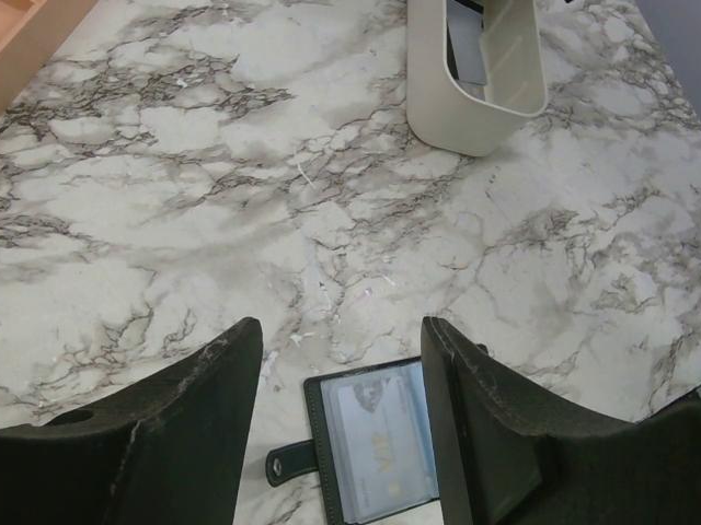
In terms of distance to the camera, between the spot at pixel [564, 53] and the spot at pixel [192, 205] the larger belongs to the spot at pixel [564, 53].
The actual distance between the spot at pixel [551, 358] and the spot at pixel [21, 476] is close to 43 cm.
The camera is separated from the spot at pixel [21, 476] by 5 cm.
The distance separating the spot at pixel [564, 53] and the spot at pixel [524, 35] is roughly 15 cm.
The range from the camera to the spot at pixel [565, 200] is 48 cm.
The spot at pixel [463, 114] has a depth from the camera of 39 cm.
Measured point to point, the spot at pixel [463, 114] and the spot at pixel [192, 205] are 23 cm apart.
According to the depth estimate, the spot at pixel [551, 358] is 42 cm from the camera.
